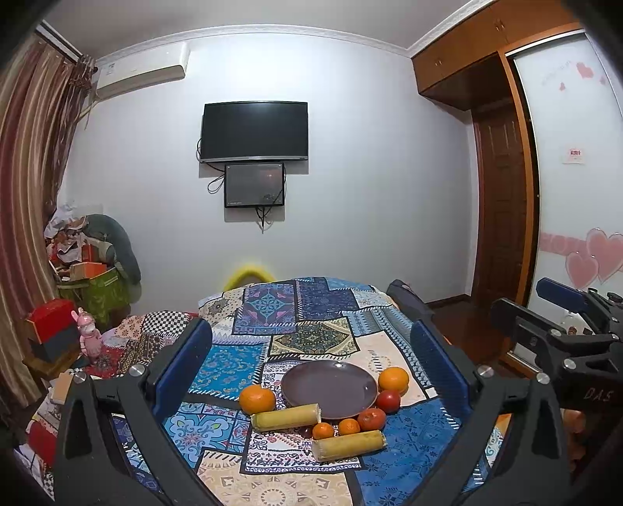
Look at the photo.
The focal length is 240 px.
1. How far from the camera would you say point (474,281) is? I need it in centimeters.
201 cm
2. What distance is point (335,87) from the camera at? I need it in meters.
1.53 m
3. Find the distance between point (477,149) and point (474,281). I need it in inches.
52 in
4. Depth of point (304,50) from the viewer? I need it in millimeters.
1414 mm
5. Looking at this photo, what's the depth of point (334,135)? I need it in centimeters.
160 cm
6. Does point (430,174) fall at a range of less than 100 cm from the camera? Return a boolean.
false
